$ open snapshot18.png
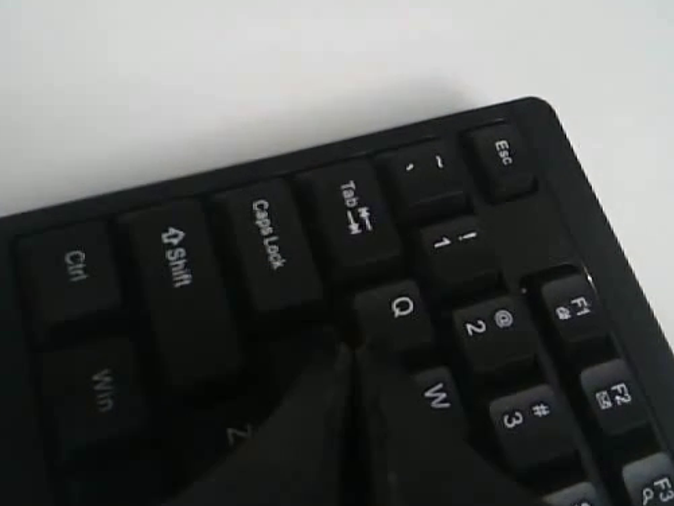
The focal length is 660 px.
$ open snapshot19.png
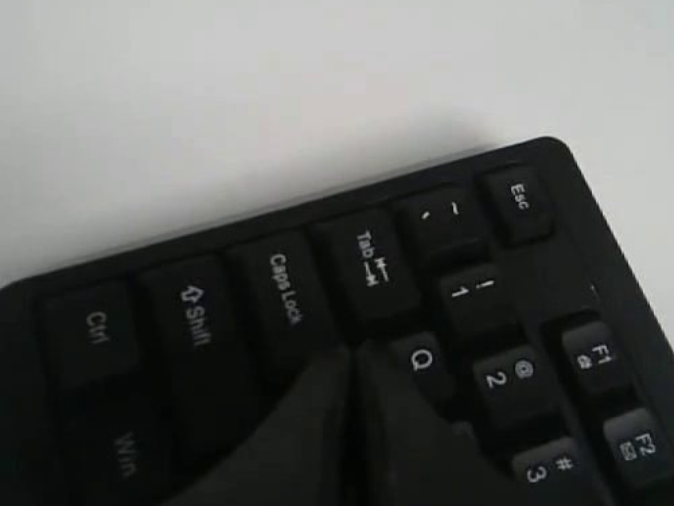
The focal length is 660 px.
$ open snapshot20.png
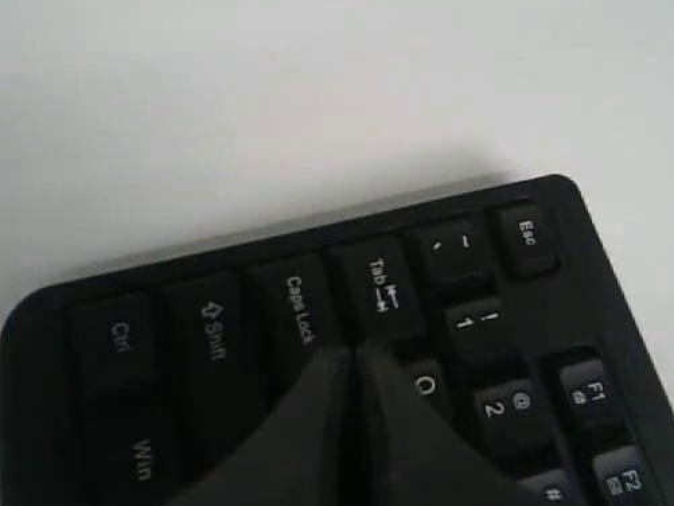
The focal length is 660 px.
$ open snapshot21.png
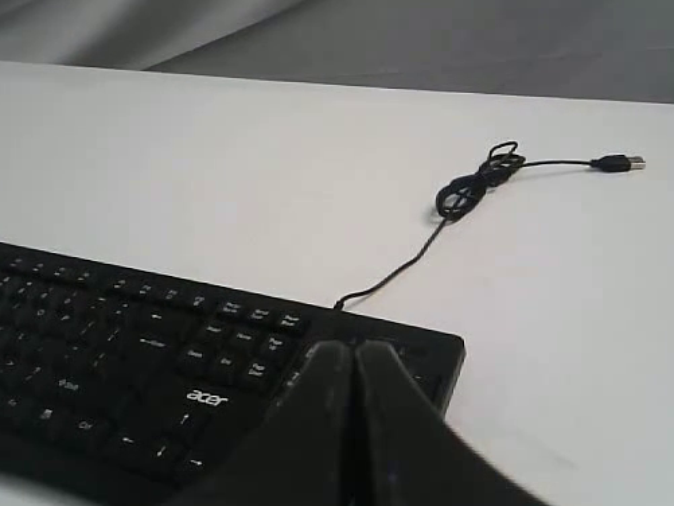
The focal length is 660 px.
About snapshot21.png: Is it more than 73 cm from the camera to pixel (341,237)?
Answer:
no
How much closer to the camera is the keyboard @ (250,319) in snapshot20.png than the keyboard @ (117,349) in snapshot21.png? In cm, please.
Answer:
22.7 cm
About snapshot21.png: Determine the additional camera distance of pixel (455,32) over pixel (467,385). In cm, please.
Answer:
64.2 cm
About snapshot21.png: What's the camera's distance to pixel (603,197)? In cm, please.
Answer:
48.5 cm
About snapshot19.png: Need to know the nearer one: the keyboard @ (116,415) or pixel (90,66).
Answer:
the keyboard @ (116,415)
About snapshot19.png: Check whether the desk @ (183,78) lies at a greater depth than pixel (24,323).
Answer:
yes
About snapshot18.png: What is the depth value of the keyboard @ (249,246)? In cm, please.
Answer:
13.5 cm
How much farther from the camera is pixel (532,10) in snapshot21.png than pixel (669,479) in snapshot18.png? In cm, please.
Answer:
81.6 cm
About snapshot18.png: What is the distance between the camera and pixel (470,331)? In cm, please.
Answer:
13.5 cm
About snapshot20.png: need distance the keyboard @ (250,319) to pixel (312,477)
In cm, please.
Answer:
7.4 cm
